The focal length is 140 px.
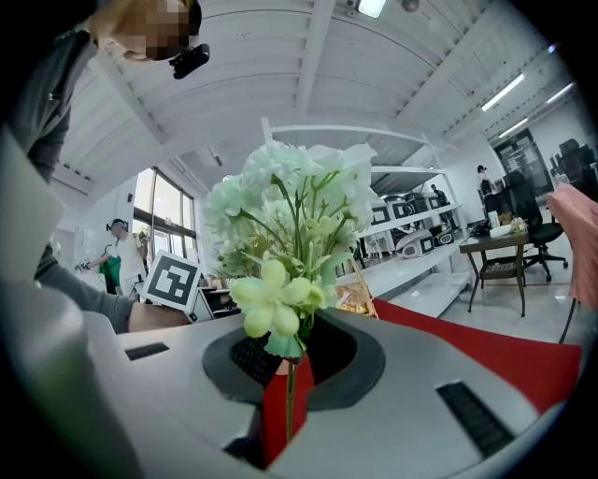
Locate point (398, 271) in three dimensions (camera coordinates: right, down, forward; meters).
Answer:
(0.813, 0.283, 1.007)

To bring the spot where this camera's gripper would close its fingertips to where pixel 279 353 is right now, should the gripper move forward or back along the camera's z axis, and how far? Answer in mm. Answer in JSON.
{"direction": "back", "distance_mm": 33}

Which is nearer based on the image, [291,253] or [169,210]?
[291,253]

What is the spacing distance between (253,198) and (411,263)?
4.846 feet

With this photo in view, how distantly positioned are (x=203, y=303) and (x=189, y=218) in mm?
7045

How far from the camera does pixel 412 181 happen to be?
1229 mm

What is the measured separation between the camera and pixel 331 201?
0.335 feet

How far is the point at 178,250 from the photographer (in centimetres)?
431.6

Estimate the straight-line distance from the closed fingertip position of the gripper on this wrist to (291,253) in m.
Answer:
0.042

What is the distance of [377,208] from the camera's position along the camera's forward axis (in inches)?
42.01

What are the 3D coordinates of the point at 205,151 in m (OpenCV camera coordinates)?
(-3.124, -2.851, 3.733)

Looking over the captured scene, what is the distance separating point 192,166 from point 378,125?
19.205ft

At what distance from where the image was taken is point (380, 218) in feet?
3.488

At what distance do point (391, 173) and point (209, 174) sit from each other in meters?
6.332

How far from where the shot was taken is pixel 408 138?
1.086 m

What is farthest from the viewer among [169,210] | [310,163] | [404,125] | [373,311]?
[169,210]

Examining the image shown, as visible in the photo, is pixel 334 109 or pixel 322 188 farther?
pixel 334 109

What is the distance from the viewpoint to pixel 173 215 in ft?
13.994

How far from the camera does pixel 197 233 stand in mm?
5359

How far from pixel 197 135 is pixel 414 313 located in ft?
7.939

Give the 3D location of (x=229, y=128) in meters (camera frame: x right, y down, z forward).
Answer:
(-0.884, -1.369, 1.413)

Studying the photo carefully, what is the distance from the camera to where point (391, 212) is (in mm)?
1127

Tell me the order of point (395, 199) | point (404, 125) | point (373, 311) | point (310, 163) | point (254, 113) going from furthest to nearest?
point (404, 125) → point (254, 113) → point (395, 199) → point (373, 311) → point (310, 163)

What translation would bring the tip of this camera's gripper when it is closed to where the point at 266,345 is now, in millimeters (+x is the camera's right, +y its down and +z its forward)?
(-13, 13, -34)

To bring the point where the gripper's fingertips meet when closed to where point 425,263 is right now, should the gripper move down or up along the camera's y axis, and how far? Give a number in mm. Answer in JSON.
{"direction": "down", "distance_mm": 165}

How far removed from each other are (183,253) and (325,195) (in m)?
6.329

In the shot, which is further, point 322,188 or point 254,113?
point 254,113
